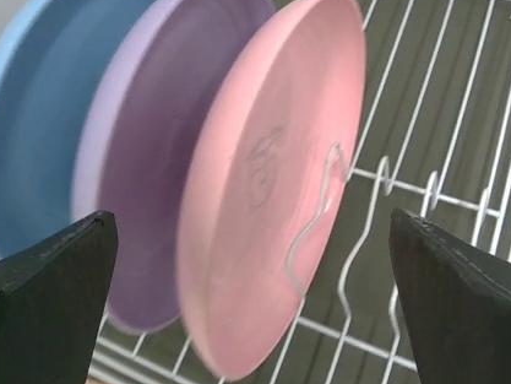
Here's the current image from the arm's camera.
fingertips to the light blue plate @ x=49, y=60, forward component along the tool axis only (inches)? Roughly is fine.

Close to 4 inches.

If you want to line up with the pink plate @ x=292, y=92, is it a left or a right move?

right

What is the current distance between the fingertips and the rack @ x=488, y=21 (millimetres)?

roughly 347 millimetres

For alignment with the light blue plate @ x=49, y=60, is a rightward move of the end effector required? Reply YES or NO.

NO

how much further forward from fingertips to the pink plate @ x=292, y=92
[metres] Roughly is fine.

Approximately 0.10 metres.

